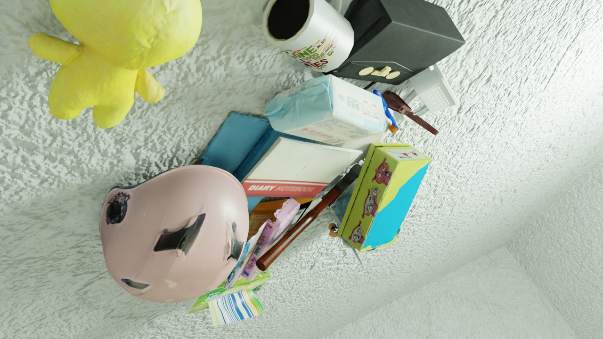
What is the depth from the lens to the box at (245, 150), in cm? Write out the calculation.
Edges: (194, 163), (310, 140)
Physical size across the line of sight ≈ 20.2 cm
Apparent size = sqrt((310 - 194)^2 + (163 - 140)^2) = 118 px
Focal length ≈ 430 px
Depth = focal length * physical size / apparent size = 430 * 20.2 / 118 = 73.6 cm
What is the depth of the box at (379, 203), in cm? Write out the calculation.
Edges: (406, 143), (357, 250)
Physical size across the line of sight ≈ 24.3 cm
Apparent size = sqrt((406 - 357)^2 + (250 - 143)^2) = 118 px
Depth = focal length * physical size / apparent size = 430 * 24.3 / 118 = 88.6 cm
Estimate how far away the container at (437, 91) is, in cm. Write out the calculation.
Edges: (421, 71), (444, 109)
Physical size across the line of sight ≈ 7.7 cm
Apparent size = sqrt((444 - 421)^2 + (109 - 71)^2) = 44 px
Depth = focal length * physical size / apparent size = 430 * 7.7 / 44 = 75.2 cm
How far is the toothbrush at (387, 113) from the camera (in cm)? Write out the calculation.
Edges: (374, 89), (396, 132)
Physical size across the line of sight ≈ 8.6 cm
Apparent size = sqrt((396 - 374)^2 + (132 - 89)^2) = 48 px
Depth = focal length * physical size / apparent size = 430 * 8.6 / 48 = 77.0 cm
